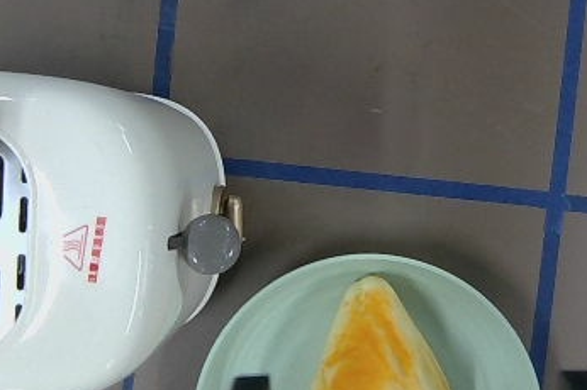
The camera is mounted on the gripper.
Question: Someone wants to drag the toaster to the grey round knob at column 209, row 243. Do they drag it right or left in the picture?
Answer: right

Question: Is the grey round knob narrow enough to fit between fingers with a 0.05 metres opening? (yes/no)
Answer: Yes

